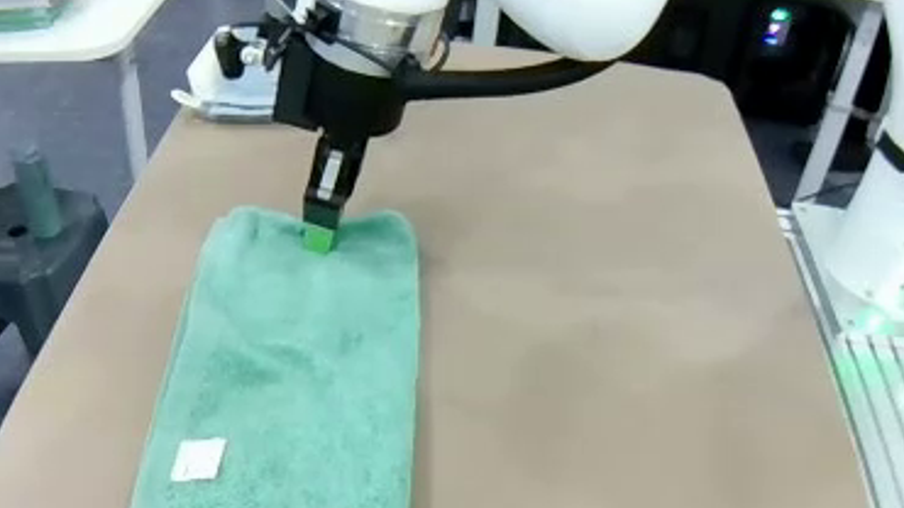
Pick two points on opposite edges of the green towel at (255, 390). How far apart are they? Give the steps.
Real span ≈ 16.9 cm
Opposite edges: (165, 382), (413, 404)
Span in pixels = √((413 - 165)² + (404 - 382)²) = 249 px
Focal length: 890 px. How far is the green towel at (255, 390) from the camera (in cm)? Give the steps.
Distance from the camera = focal length · real span / span in pixels = 890 · 16.9 / 249 = 60.4 cm
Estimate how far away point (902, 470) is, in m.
0.77
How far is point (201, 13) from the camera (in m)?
3.09
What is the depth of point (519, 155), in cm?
83.1
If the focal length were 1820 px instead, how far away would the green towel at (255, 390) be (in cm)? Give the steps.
Distance from the camera = focal length · real span / span in pixels = 1820 · 16.9 / 249 = 123.5 cm
